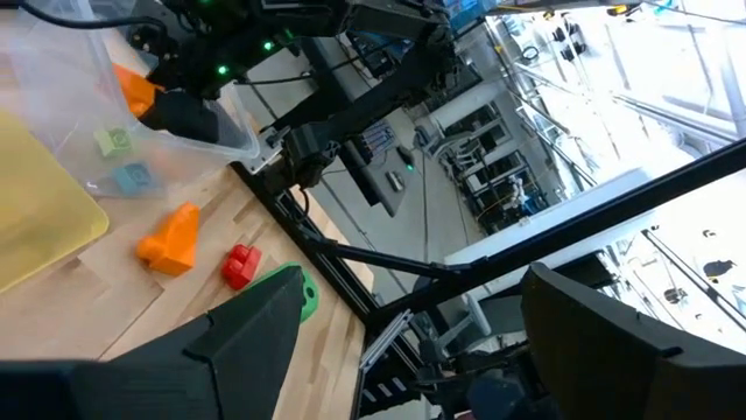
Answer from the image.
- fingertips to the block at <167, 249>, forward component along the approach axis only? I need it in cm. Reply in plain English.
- To be level with the block at <167, 249>, the gripper must still advance 29.9 centimetres.
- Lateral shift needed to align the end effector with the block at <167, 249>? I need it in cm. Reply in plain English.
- To line the gripper up with the block at <167, 249>, it needs to move 25.4 centimetres left.
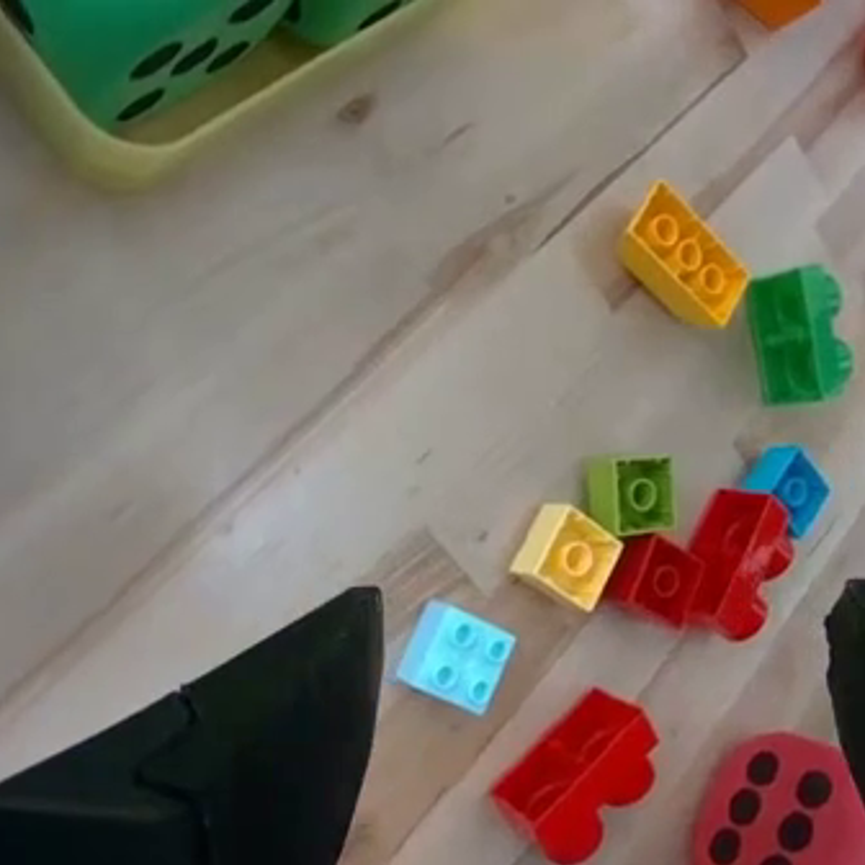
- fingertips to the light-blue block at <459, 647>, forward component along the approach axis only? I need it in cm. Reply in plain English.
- To be level with the light-blue block at <459, 647>, the gripper must still advance 16.7 centimetres.
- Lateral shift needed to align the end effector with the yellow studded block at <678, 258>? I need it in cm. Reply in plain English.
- To line the gripper up with the yellow studded block at <678, 258>, it needs to move 5.3 centimetres right.
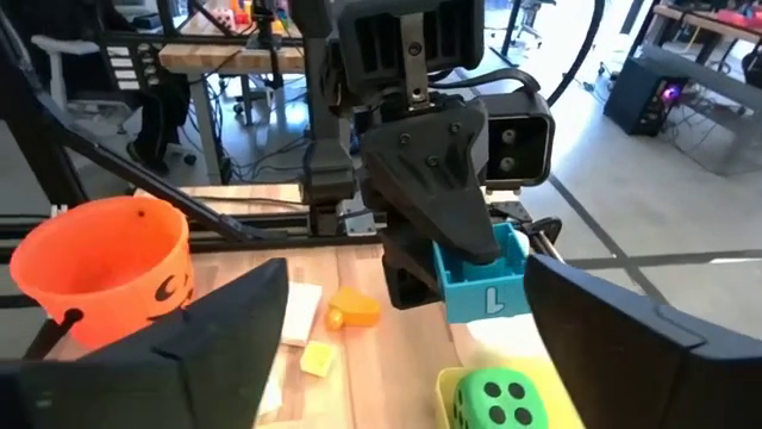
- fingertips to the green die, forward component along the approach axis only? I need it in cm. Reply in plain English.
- To be level with the green die, the gripper must still advance 19.9 centimetres.
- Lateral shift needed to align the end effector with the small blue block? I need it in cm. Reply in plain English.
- To line the gripper up with the small blue block, it needs to move 2.6 centimetres right.
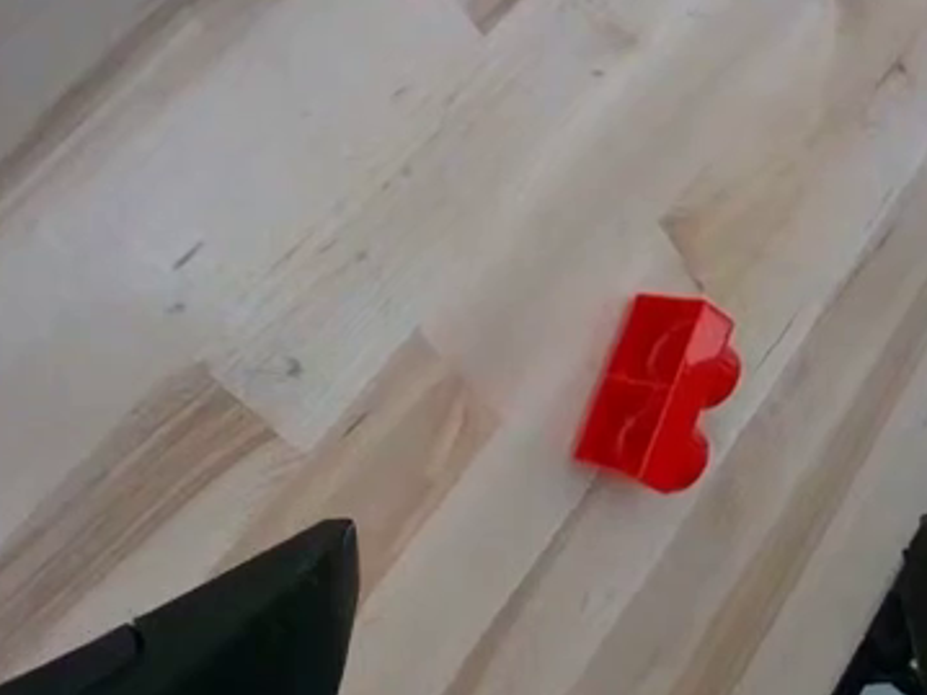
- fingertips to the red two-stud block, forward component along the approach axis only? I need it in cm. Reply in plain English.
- To be level with the red two-stud block, the gripper must still advance 16.5 centimetres.
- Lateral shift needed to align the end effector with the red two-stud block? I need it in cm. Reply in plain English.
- To line the gripper up with the red two-stud block, it needs to move 2.9 centimetres right.
